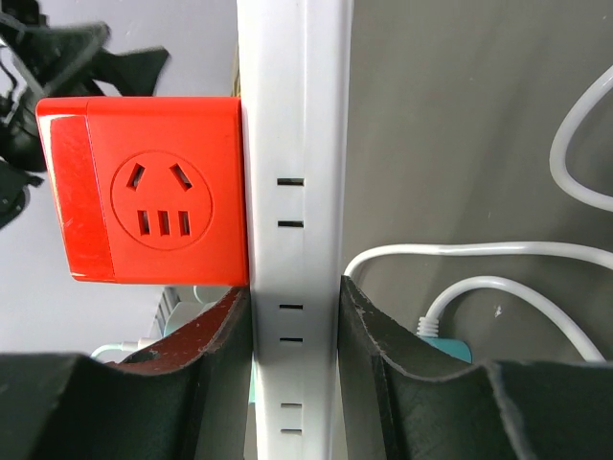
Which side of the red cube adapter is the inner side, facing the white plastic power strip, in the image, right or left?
right
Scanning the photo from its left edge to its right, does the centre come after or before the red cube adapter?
after
